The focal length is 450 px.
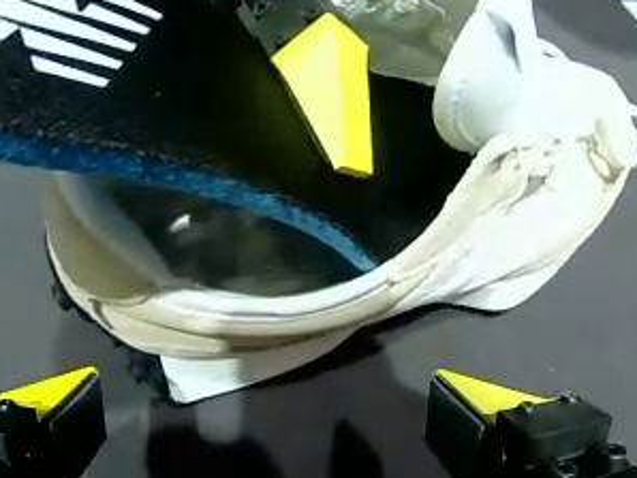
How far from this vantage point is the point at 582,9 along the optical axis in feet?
1.045

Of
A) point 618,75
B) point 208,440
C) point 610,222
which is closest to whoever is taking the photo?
point 208,440

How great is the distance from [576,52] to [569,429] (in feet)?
1.068

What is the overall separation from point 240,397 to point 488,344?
0.118 meters

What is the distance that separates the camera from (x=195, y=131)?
7.1cm

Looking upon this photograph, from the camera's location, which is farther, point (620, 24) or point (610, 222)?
point (620, 24)

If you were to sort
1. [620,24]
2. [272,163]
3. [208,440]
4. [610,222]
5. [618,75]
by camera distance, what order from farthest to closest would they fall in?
1. [620,24]
2. [618,75]
3. [610,222]
4. [208,440]
5. [272,163]

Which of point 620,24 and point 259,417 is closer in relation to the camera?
point 259,417

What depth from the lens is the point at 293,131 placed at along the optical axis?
10.1 centimetres

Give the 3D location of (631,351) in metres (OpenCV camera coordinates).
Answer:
(0.178, 0.065, 0.206)

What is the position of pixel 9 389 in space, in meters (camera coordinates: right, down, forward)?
(-0.147, 0.076, 0.173)

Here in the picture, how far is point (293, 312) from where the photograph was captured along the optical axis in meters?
0.120

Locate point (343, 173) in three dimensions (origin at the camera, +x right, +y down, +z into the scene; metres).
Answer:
(0.006, -0.016, 0.113)

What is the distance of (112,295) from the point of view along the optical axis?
0.346 feet

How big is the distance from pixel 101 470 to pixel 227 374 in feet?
0.258

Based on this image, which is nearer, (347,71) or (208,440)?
(347,71)

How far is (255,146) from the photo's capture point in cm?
8.5

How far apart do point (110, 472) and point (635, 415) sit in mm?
269

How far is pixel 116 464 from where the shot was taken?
168 millimetres

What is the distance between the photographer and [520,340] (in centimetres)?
20.5

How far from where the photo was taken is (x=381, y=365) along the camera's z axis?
19.7 cm

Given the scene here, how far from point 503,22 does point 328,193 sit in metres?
0.057

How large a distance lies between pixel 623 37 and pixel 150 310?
428 mm
